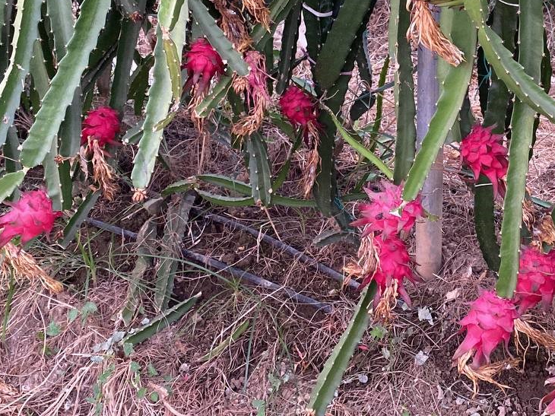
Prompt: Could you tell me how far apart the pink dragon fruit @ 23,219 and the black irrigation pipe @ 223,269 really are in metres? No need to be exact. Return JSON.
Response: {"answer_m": 0.5}

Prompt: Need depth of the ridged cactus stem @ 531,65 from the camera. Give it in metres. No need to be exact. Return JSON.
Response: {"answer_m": 1.3}

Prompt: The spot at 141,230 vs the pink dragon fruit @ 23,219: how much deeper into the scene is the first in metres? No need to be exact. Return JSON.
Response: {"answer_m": 0.5}

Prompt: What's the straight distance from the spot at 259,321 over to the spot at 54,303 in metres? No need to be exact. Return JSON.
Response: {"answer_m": 0.4}

